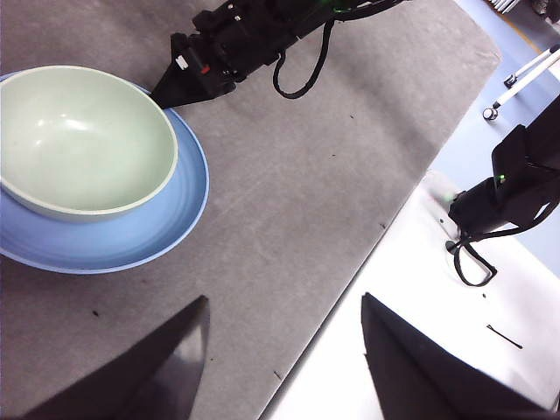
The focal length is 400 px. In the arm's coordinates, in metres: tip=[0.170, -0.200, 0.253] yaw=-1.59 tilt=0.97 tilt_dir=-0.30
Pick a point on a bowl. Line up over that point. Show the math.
Bowl: at (80, 141)
Going straight down, the gripper lands at: (177, 398)
Gap right in the image: about -0.113 m
Gap up in the image: about 0.186 m
Image right, in the arm's axes = (cos(yaw), sin(yaw)) = (cos(-1.59), sin(-1.59)) = (-0.019, -1.000)
Image up, in the arm's axes = (-sin(yaw), cos(yaw)) = (1.000, -0.019)
Move = gap right * image right + gap up * image up = -0.113 * (-0.019, -1.000) + 0.186 * (1.000, -0.019) = (0.188, 0.109) m
Goal = tip + move = (0.170, -0.200) + (0.188, 0.109) = (0.358, -0.091) m
Distance to move = sqrt(0.188^2 + 0.109^2) = 0.217 m
Already lined up (within 0.02 m)? 0.217 >= 0.02, so no
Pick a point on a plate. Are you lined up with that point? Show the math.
Plate: at (115, 249)
Going straight down, the gripper lands at: (177, 398)
Gap right in the image: about -0.067 m
Gap up in the image: about 0.097 m
Image right, in the arm's axes = (cos(yaw), sin(yaw)) = (cos(-1.59), sin(-1.59)) = (-0.019, -1.000)
Image up, in the arm's axes = (-sin(yaw), cos(yaw)) = (1.000, -0.019)
Move = gap right * image right + gap up * image up = -0.067 * (-0.019, -1.000) + 0.097 * (1.000, -0.019) = (0.098, 0.065) m
Goal = tip + move = (0.170, -0.200) + (0.098, 0.065) = (0.268, -0.135) m
Distance to move = sqrt(0.098^2 + 0.065^2) = 0.118 m
Lined up (within 0.02 m)? 0.118 >= 0.02, so no
